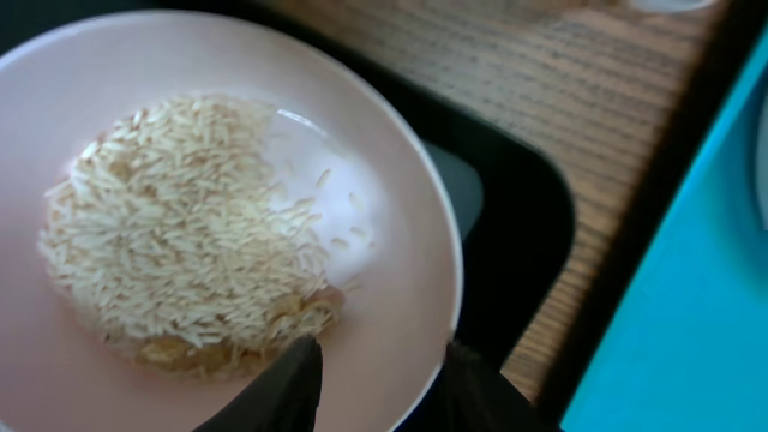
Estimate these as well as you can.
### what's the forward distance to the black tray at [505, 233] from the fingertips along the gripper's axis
5.2 cm

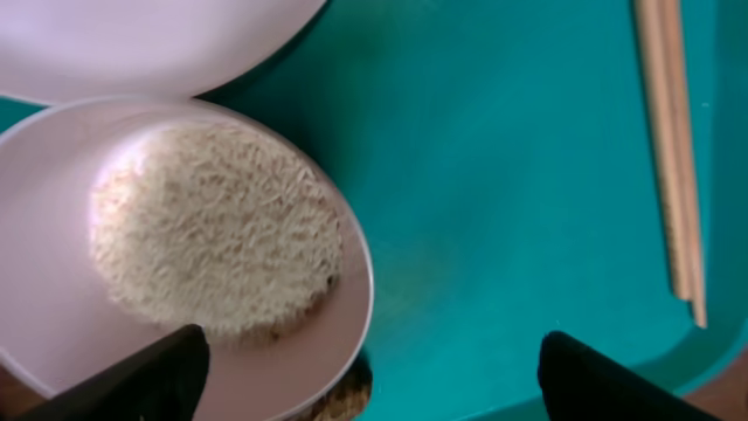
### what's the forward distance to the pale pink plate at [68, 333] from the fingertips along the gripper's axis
3.1 cm

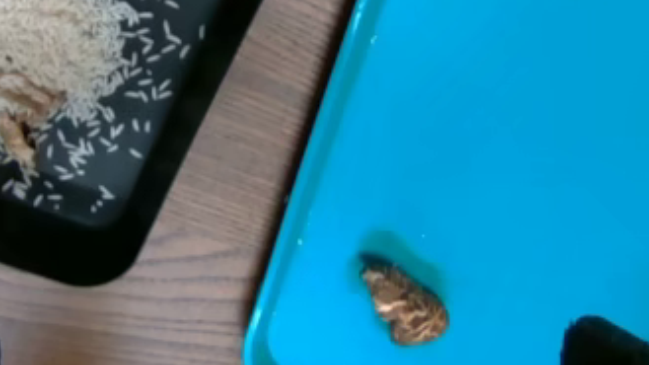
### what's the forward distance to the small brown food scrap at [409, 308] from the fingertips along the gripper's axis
18.1 cm

